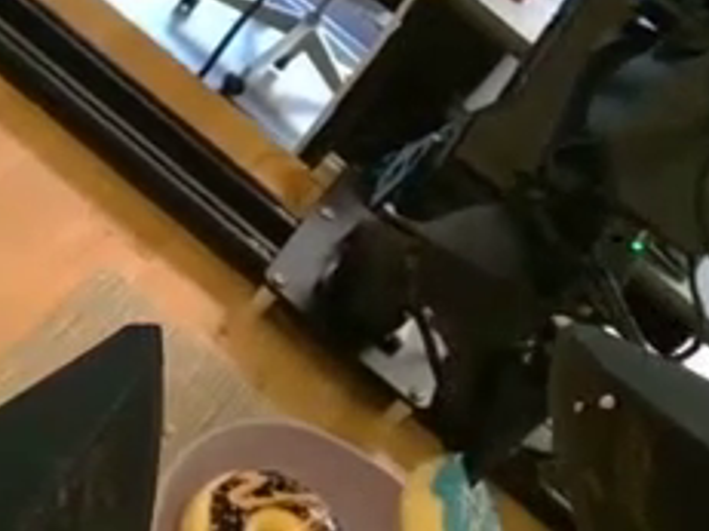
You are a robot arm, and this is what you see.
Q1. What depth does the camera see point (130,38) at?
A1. Roughly 72.3 cm

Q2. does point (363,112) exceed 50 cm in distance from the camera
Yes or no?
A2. Yes

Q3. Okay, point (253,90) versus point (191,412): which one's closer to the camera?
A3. Point (191,412)

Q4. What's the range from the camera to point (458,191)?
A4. Roughly 56.7 cm

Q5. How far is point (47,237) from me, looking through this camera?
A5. Roughly 53.9 cm

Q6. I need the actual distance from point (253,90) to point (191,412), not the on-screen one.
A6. Roughly 228.5 cm

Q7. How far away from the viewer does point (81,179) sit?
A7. Roughly 59.5 cm

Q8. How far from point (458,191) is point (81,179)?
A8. Roughly 22.7 cm

